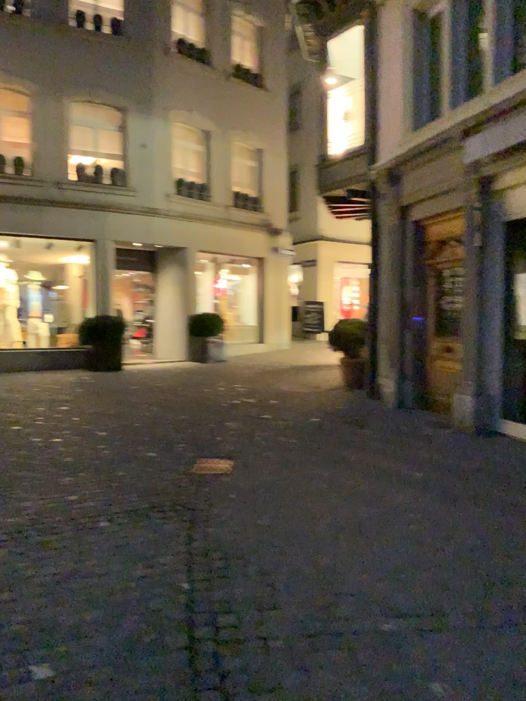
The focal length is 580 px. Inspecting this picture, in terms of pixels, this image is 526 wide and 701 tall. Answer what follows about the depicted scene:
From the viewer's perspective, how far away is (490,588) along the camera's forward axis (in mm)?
2715

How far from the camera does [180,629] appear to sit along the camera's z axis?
2.41 metres

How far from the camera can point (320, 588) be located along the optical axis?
2758 millimetres

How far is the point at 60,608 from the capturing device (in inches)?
101

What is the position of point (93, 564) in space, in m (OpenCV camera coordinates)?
(-0.87, 1.14, 2.99)

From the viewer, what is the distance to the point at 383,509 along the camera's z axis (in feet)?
12.5

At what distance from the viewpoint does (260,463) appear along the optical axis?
4984 millimetres

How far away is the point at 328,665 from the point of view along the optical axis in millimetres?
2170

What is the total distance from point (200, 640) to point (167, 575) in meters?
0.60

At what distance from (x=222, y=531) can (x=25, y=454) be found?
7.72 feet

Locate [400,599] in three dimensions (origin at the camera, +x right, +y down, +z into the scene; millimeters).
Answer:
(625, 1162, 2631)

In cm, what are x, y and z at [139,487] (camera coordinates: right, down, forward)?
(-90, 106, 428)

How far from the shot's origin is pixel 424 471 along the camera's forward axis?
15.0ft

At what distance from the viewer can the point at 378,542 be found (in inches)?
130

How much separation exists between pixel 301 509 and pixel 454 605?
140cm
